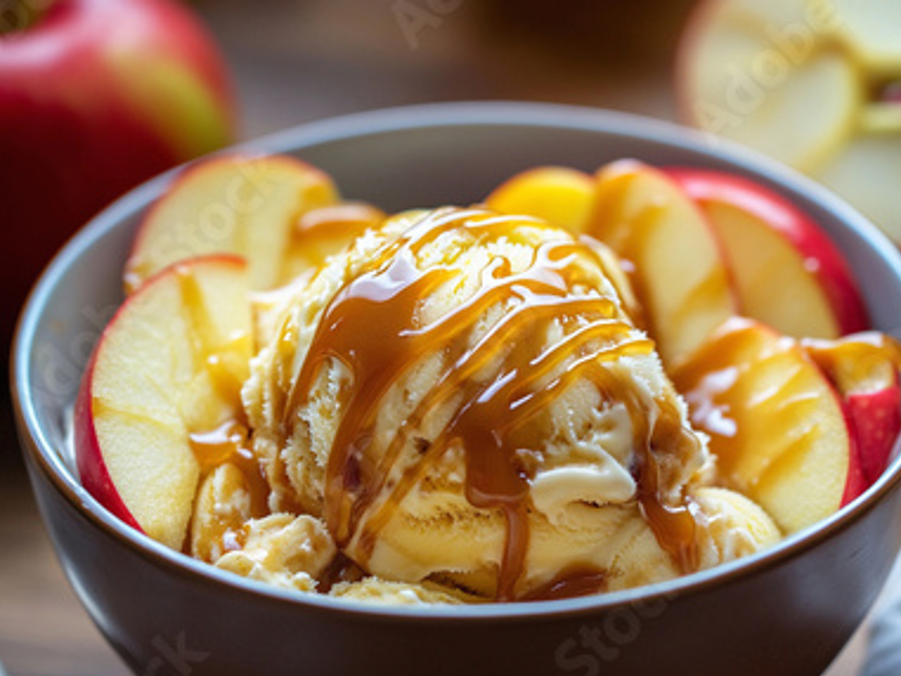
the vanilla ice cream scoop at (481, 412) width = 6.5 centimeters
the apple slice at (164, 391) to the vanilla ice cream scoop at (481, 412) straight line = 5.2 centimeters
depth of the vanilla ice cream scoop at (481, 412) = 28.9 centimeters
